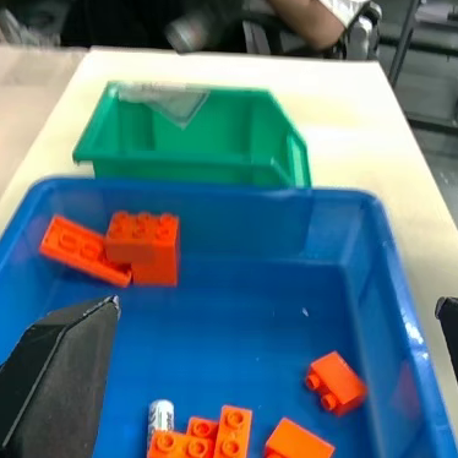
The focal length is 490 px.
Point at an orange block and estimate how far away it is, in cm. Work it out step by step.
Pixel: (70, 244)
Endpoints: (45, 232), (130, 271)
Size in the image = sqrt((130 - 45)^2 + (271 - 232)^2) = 94 px
True size ≈ 5.8 cm
Distance from the camera = focal length * true size / size in the image = 490 * 5.8 / 94 = 30.2 cm
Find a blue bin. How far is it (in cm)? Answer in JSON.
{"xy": [293, 274], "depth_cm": 33.8}
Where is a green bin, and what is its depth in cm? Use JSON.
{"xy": [241, 140], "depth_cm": 42.2}
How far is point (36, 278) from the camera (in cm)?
29.7
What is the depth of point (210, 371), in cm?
28.0
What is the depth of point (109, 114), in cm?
36.0
